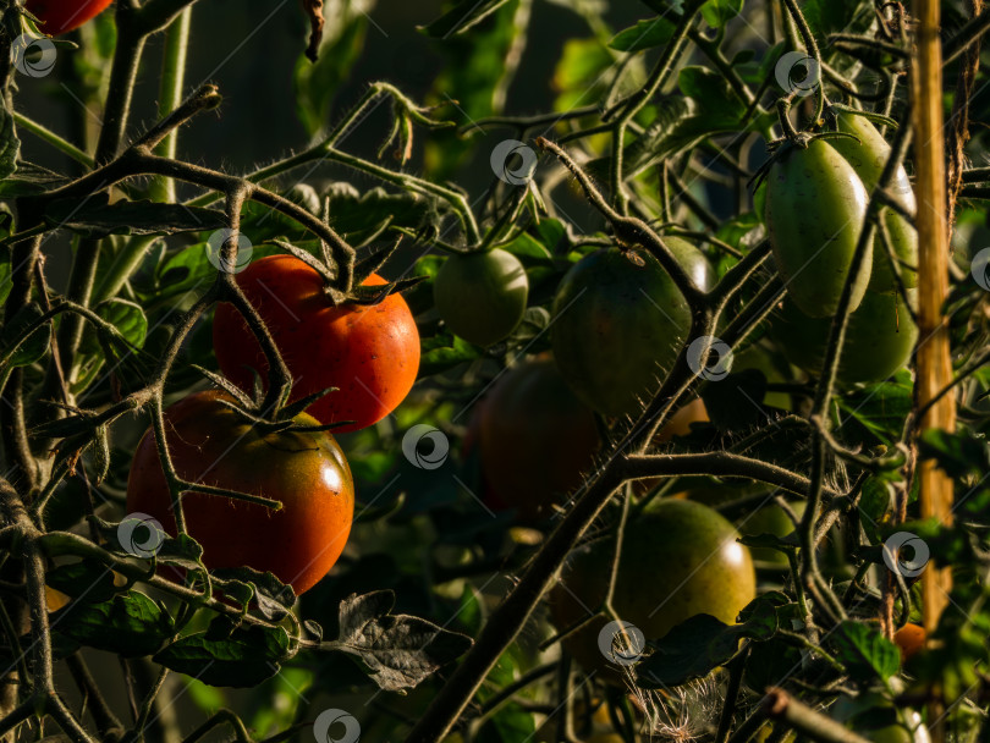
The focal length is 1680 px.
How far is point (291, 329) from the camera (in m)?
0.517
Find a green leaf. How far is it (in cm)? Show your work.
Location: (130, 218)
Edge pixels: (44, 215), (225, 220)
Size in the image = sqrt((225 - 44)^2 + (220 - 215)^2) = 181 px
Physical size: about 5.2 cm
Depth = focal length * physical size / size in the image = 1680 * 5.2 / 181 = 48.3 cm
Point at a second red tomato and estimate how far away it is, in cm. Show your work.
Location: (323, 344)
Edge pixels: (220, 304), (411, 383)
Size in the image = sqrt((411 - 220)^2 + (383 - 304)^2) = 207 px
Physical size: about 6.4 cm
Depth = focal length * physical size / size in the image = 1680 * 6.4 / 207 = 51.9 cm
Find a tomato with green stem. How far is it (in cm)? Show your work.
Location: (249, 472)
Edge pixels: (142, 440), (347, 535)
Size in the image = sqrt((347 - 142)^2 + (535 - 440)^2) = 226 px
Physical size: about 6.7 cm
Depth = focal length * physical size / size in the image = 1680 * 6.7 / 226 = 49.8 cm
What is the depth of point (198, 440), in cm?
49.5
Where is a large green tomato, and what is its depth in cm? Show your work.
Location: (655, 577)
Edge pixels: (553, 621), (738, 543)
Size in the image = sqrt((738 - 553)^2 + (621 - 543)^2) = 201 px
Physical size: about 7.1 cm
Depth = focal length * physical size / size in the image = 1680 * 7.1 / 201 = 59.3 cm
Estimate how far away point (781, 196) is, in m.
0.443
